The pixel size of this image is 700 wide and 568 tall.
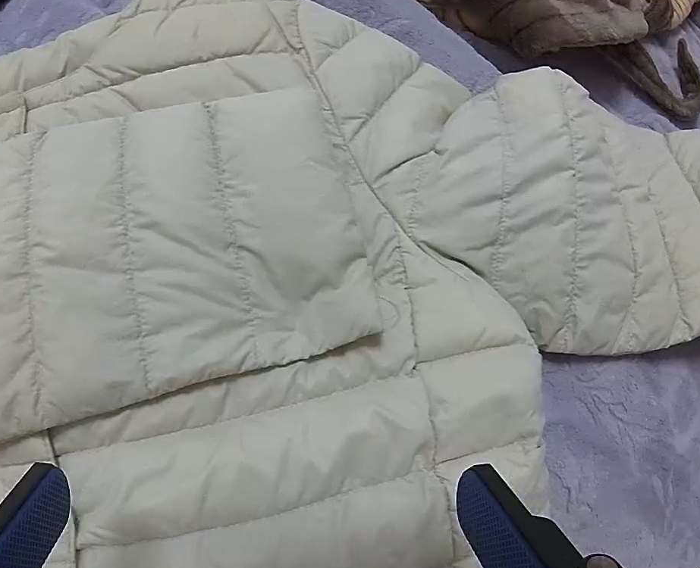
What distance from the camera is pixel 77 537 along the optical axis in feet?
0.43

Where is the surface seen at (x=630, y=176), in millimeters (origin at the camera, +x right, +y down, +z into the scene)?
(165, -65, 232)

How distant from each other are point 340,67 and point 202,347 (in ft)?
0.53

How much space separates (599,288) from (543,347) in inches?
1.67

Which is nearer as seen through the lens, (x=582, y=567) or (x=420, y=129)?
(x=582, y=567)

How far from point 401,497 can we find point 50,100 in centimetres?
24.5

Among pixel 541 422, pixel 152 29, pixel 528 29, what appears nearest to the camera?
pixel 541 422

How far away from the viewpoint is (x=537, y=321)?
20.5 cm

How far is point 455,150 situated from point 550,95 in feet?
0.24

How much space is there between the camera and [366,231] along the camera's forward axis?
198 millimetres

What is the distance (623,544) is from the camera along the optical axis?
0.632 feet

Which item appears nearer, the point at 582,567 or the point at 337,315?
the point at 582,567

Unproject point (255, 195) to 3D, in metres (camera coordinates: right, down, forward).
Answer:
(-0.037, -0.036, 0.181)

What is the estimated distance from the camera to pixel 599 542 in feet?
0.63

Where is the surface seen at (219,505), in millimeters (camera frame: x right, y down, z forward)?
(-43, 77, 144)

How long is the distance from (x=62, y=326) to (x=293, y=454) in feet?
0.32

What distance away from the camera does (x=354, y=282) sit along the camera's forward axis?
186 millimetres

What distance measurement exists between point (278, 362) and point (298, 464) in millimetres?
38

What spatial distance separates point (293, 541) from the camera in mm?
144

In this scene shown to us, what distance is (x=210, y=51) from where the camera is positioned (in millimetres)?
211

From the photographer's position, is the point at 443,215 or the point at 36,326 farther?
the point at 443,215

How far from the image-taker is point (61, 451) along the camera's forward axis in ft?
0.47

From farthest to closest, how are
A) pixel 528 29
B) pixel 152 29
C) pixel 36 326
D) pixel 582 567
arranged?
pixel 528 29 > pixel 152 29 > pixel 36 326 > pixel 582 567
